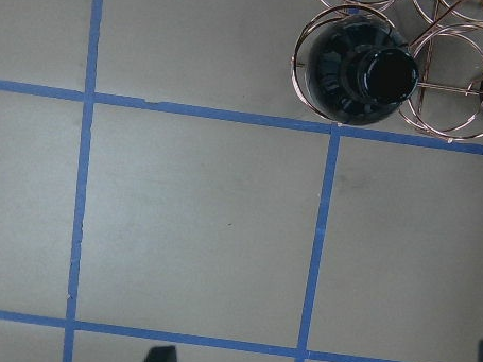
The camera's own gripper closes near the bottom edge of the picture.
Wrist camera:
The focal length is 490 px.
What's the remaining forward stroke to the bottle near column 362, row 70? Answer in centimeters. roughly 8.2 centimeters
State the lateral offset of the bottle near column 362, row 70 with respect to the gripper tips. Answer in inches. right 0.9 inches
